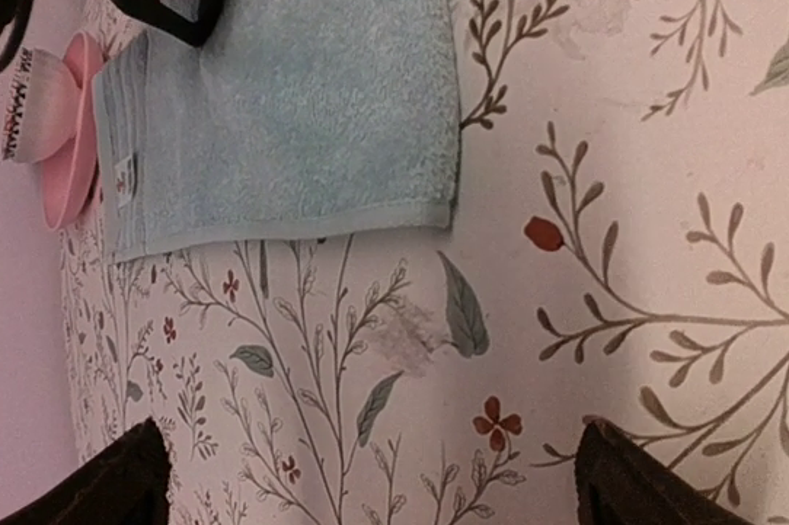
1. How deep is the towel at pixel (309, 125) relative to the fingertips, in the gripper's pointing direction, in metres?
0.113 metres
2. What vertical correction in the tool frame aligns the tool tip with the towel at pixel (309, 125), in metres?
up by 0.037 metres
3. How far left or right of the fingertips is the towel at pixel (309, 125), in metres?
left by 0.024 metres
